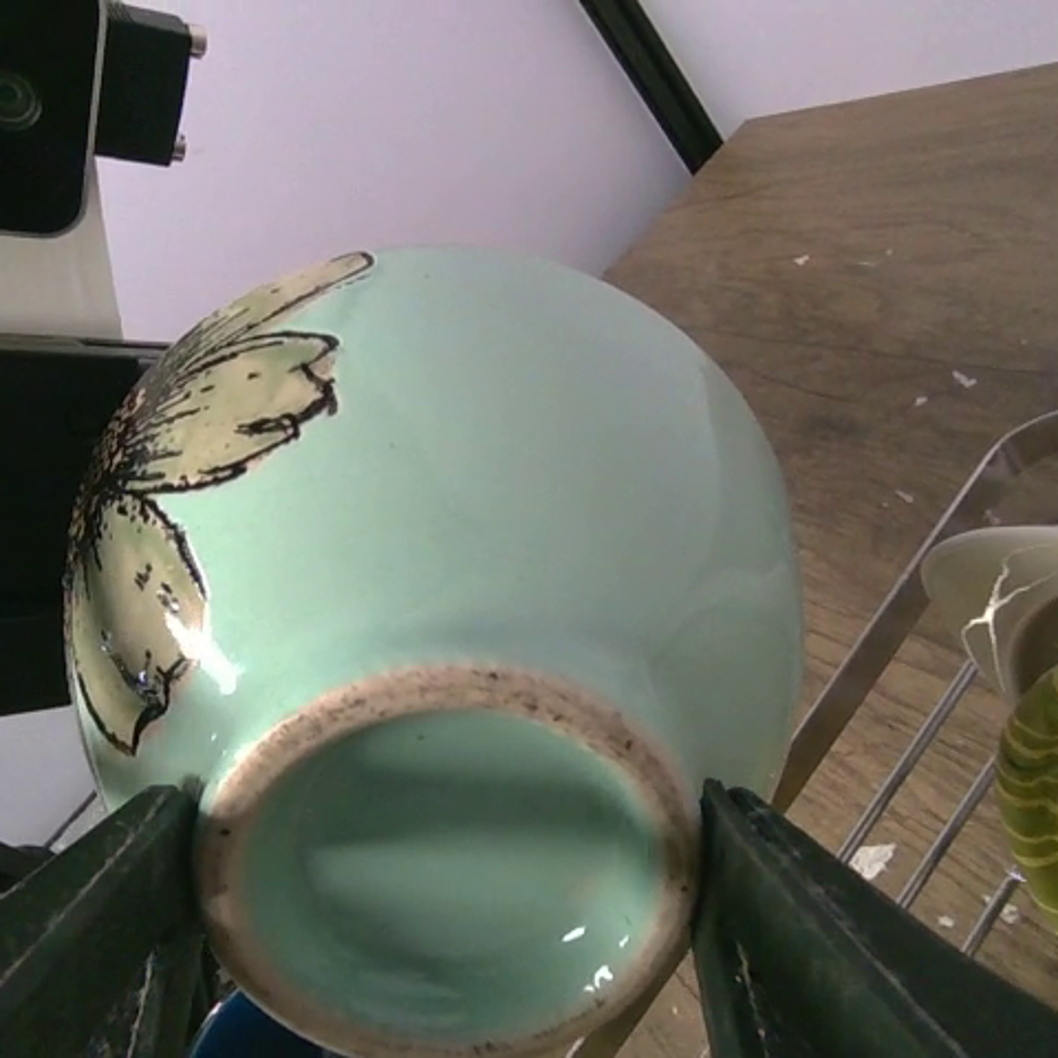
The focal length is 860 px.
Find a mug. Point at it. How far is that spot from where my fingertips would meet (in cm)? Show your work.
Where the fingertips would meet: at (448, 839), depth ≈ 9.5 cm
Mug: at (430, 578), depth ≈ 8.7 cm
Ahead = object depth − fingertip depth = 8.7 − 9.5 = -0.8 cm
Right of the fingertips ≈ -0.2 cm
Down from the fingertips ≈ -2.9 cm
Distance = √(ahead² + right² + down²) = √((-0.8)² + (-0.2)² + (-2.9)²) = 3.0 cm
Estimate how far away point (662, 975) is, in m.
0.09
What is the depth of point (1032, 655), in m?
0.16
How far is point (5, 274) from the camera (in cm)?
14.5
